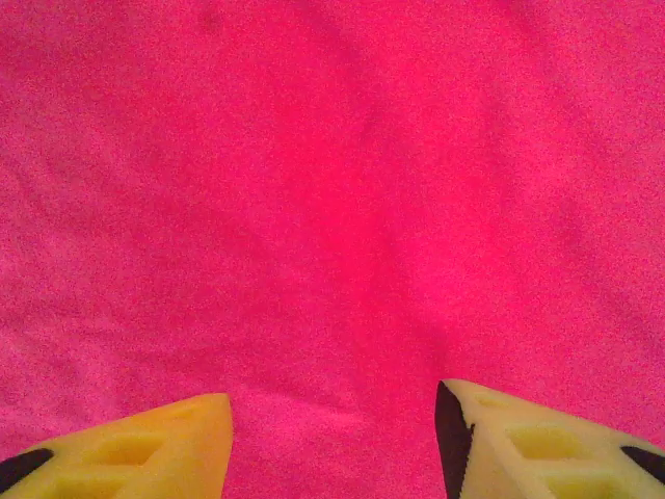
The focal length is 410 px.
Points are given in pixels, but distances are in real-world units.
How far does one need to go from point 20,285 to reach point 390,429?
16.2 centimetres

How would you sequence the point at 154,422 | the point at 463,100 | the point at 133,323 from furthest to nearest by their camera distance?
the point at 463,100 > the point at 133,323 > the point at 154,422

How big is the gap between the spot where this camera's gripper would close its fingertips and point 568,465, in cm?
4.9

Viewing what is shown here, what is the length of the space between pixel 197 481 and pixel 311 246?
0.107 metres

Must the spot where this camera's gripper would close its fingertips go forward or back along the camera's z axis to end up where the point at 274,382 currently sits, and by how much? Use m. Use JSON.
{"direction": "forward", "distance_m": 0.078}

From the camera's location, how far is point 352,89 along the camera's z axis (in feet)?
0.551

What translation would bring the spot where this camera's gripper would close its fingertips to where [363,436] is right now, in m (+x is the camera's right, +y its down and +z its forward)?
(0.015, 0.050, 0.091)

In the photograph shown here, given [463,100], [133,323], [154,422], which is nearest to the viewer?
[154,422]

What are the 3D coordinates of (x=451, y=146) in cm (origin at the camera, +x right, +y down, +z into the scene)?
(5.4, -4.6, 17.8)

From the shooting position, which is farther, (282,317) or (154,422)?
(282,317)

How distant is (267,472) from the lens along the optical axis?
0.174 meters

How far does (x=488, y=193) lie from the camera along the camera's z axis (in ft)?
0.604

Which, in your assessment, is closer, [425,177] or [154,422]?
[154,422]

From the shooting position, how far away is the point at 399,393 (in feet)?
0.605

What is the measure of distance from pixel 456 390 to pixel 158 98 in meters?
0.143

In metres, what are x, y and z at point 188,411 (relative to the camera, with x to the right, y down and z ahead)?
(-0.027, 0.031, 0.080)

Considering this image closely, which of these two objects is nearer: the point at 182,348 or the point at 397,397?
the point at 182,348

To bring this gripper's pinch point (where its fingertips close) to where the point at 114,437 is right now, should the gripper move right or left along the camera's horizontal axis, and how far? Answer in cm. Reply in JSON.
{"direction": "left", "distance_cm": 3.8}

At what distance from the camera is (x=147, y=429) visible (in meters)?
0.072

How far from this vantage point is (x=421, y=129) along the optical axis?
0.174 meters

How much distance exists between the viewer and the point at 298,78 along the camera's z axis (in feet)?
0.533

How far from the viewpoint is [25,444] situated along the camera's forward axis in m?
0.155

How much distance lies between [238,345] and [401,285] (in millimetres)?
74

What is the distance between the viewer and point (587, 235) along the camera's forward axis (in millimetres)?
203

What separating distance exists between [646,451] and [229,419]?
0.255 ft

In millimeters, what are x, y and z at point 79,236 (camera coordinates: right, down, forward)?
(-93, -5, 152)
